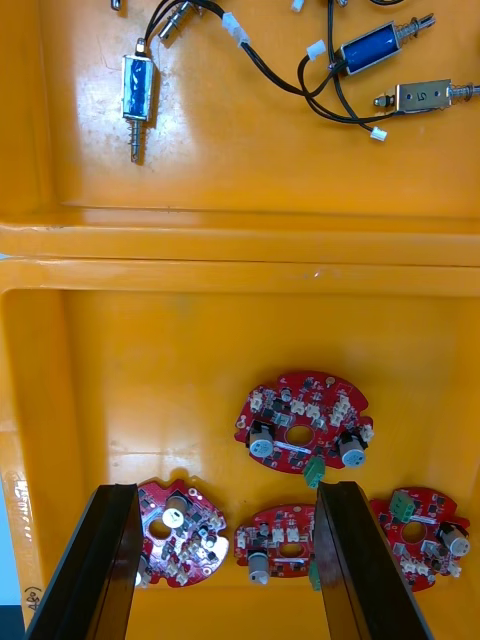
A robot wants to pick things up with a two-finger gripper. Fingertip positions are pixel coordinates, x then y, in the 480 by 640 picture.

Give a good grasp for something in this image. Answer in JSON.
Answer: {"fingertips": [[270, 457], [329, 353]]}

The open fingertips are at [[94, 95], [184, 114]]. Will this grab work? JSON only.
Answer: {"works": true}

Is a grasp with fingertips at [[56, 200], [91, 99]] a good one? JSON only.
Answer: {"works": false, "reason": "misses"}

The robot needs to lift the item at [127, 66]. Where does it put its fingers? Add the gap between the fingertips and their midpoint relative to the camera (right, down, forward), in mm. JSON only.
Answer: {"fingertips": [[107, 108], [172, 115]], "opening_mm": 36, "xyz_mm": [-51, -111, 219]}

